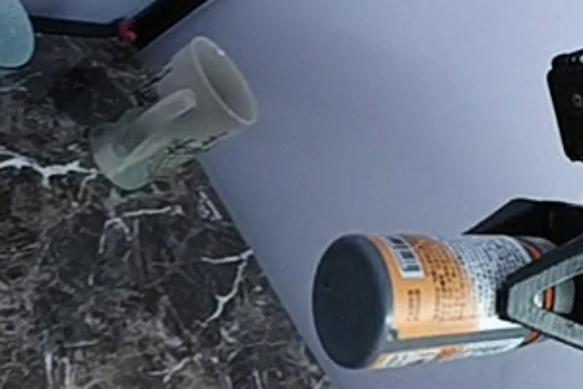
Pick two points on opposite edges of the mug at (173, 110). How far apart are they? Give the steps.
Physical span ≈ 15.8 cm
Edge pixels: (95, 158), (240, 71)
Span in pixels = √((240 − 95)² + (158 − 71)²) = 169 px
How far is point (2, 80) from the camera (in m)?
0.544
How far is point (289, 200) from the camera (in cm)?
83.2
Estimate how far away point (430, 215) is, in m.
0.777
